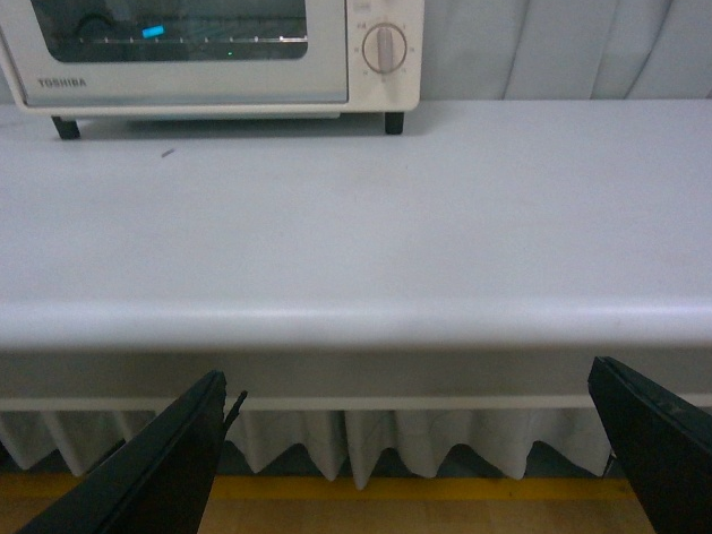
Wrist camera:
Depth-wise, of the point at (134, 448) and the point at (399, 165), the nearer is the point at (134, 448).
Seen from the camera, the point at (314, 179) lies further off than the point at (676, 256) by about one hundred eight millimetres.
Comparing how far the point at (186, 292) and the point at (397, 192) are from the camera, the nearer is the point at (186, 292).
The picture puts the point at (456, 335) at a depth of two hundred thirty-seven millimetres.
